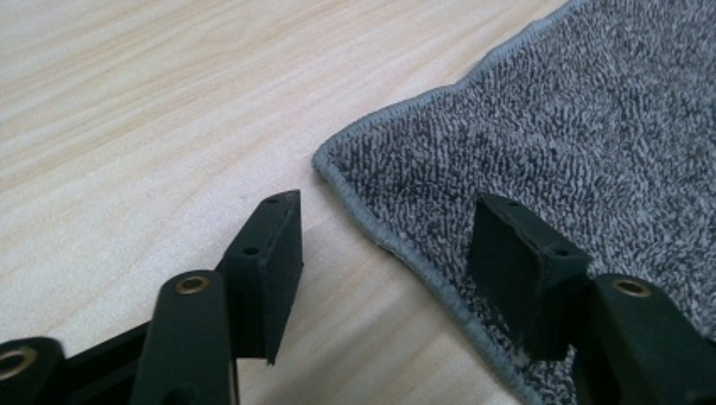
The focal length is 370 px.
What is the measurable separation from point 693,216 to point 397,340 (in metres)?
0.098

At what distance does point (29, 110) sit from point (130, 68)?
1.39 inches

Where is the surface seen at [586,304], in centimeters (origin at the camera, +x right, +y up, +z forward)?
(4.1, -1.8, 6.6)

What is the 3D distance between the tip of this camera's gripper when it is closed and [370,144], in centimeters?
2.9

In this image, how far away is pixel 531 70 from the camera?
0.467 ft

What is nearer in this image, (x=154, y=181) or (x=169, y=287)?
(x=169, y=287)

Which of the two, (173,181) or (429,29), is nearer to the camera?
(173,181)

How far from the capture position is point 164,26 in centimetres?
14.3

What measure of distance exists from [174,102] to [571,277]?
0.132 m

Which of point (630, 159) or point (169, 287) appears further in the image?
point (630, 159)

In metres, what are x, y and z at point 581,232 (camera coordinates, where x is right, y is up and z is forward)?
(0.062, -0.008, 0.101)

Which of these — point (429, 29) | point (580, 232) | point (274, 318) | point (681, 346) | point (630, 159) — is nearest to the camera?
point (681, 346)

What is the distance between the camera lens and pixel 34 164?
117 millimetres

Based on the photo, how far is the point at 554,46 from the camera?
0.486 feet

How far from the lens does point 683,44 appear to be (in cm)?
15.3

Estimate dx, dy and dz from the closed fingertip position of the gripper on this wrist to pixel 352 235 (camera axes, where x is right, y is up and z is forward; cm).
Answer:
(-1.2, -0.3, 0.2)

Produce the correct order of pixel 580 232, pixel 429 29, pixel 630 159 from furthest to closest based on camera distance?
1. pixel 429 29
2. pixel 630 159
3. pixel 580 232

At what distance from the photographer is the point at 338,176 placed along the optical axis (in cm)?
12.0

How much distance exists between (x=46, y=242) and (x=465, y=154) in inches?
5.14

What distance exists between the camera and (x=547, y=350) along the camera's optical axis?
7.1 cm

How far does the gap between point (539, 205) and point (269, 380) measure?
9.0cm

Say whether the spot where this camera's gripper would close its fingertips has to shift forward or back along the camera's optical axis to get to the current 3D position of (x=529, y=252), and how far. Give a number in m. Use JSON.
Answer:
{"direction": "back", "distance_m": 0.042}

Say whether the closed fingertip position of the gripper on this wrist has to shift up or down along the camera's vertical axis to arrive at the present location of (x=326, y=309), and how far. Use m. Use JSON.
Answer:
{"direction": "down", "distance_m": 0.024}

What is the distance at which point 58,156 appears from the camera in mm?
119

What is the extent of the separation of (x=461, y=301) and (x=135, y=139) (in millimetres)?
118

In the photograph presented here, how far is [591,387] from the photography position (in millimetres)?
64

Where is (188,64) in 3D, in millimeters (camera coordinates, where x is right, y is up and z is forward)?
(-64, 52, 137)
